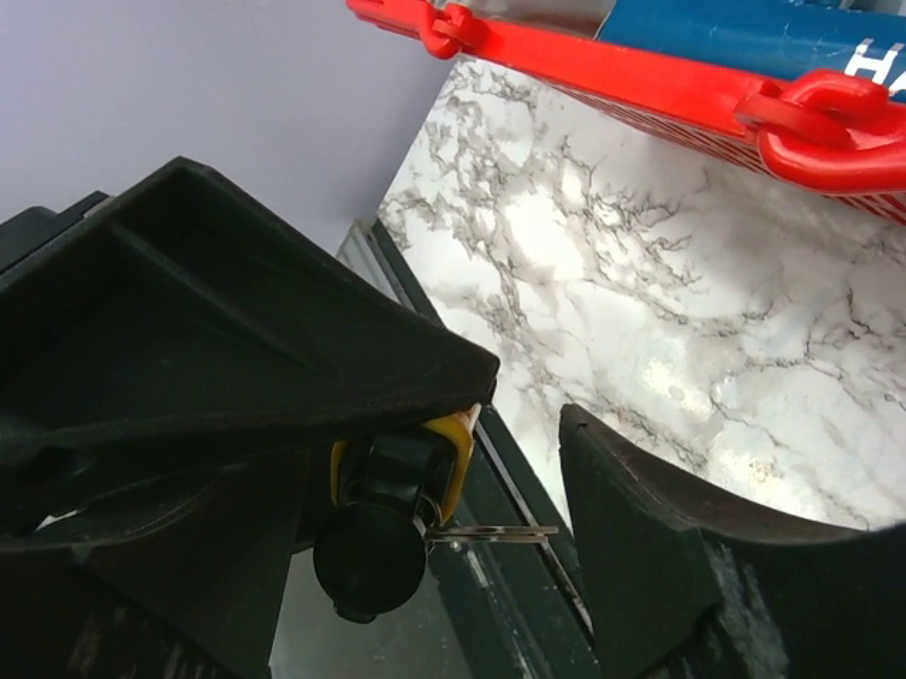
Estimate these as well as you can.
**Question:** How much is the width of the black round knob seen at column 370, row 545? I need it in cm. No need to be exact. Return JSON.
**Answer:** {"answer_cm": 2}

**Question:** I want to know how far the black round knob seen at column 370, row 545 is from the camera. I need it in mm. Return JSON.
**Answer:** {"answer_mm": 104}

